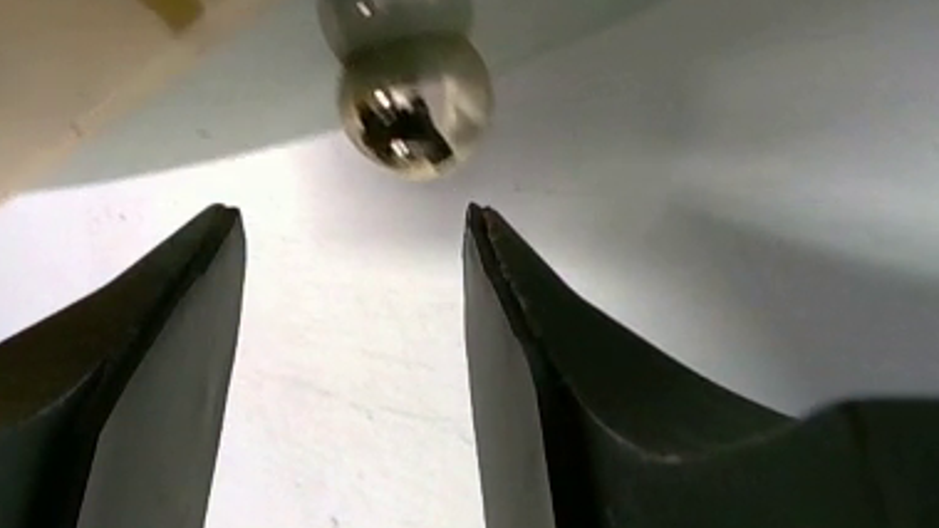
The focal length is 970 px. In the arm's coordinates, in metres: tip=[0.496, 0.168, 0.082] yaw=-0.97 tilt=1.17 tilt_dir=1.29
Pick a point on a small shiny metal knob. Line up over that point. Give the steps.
Small shiny metal knob: pixel (412, 95)
Spot straight below the gripper: (645, 195)
Error right in the picture ≈ 0.009 m (measured parallel to the ground, though from here the point appears left of the landing spot)
Error up in the picture ≈ 0.022 m
Picture right, in the arm's axes = (cos(yaw), sin(yaw)) = (cos(-0.97), sin(-0.97)) = (0.565, -0.825)
Picture up, in the arm's axes = (-sin(yaw), cos(yaw)) = (0.825, 0.565)
Move = error right × picture right + error up × picture up = 0.009 × (0.565, -0.825) + 0.022 × (0.825, 0.565) = (0.023, 0.005) m
New position = tip + move = (0.496, 0.168) + (0.023, 0.005) = (0.519, 0.173) m
Distance to move = √(0.023² + 0.005²) = 0.024 m
Lined up already (within 0.02 m)? 0.024 ≥ 0.02, so no
